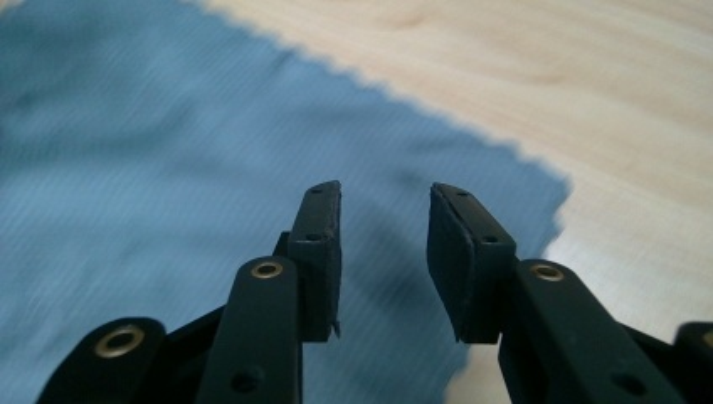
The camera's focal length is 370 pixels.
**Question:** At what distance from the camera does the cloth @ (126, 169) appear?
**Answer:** 13.6 centimeters

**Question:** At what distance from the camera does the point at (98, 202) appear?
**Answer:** 13.1 centimeters

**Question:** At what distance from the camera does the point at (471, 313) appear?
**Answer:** 7.4 centimeters

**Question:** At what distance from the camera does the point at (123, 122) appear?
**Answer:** 14.3 centimeters

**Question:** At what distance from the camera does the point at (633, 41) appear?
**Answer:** 15.7 centimeters

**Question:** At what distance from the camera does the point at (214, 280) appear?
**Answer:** 12.0 centimeters

